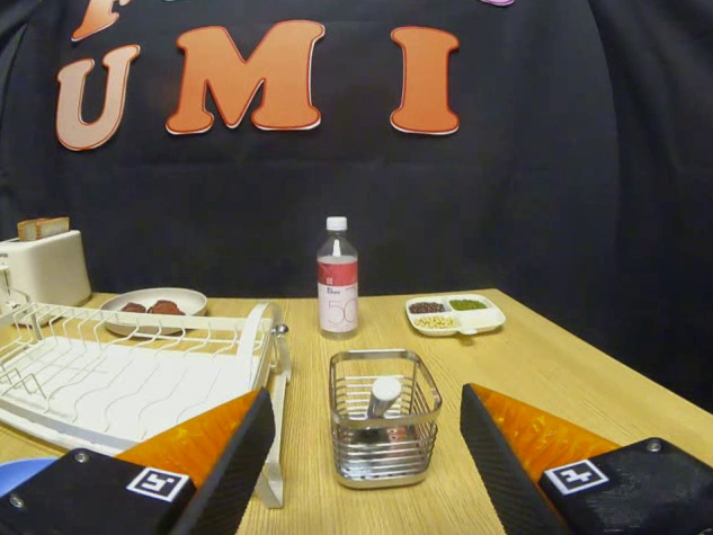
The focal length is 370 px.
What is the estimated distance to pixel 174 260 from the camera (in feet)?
2.477

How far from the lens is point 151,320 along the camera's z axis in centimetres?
40.1

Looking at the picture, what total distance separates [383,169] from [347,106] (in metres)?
0.168

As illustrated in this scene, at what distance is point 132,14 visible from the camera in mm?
589

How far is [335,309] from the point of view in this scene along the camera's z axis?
495 mm

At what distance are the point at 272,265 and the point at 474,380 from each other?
0.515m

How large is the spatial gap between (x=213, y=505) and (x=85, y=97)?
1.028 metres

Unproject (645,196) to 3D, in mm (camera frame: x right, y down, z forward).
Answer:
(643, -167, 619)

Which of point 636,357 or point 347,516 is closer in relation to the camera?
point 347,516

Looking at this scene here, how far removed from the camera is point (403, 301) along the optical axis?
2.282ft

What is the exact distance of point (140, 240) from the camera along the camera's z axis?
0.743 meters

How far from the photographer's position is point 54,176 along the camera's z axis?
2.280ft

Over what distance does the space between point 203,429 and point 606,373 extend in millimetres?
422

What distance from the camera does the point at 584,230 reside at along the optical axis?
2.336ft

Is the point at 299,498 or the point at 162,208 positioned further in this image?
the point at 162,208

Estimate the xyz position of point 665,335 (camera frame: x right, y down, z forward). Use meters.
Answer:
(0.689, 0.191, 0.599)

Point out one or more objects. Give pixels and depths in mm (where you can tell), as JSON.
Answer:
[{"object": "metal wire basket", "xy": [382, 418]}, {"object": "white wire dish rack", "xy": [103, 368]}, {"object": "white toaster", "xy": [38, 269]}, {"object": "bottle", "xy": [338, 276], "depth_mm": 482}, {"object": "divided white tray", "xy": [455, 313], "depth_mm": 547}, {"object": "blue plate", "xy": [12, 478]}]

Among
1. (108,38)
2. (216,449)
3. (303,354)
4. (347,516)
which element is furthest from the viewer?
(108,38)
